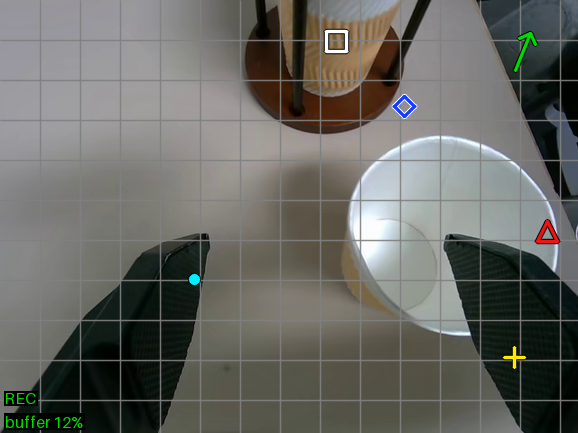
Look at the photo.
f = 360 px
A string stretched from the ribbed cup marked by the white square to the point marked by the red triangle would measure 0.125 meters.
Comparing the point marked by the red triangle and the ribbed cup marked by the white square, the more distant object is the ribbed cup marked by the white square.
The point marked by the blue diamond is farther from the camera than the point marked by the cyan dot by 0.144 meters.
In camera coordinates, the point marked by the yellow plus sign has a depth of 0.074 meters.
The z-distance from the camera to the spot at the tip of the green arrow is 0.372 meters.
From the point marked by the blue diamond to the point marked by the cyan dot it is 0.197 meters.
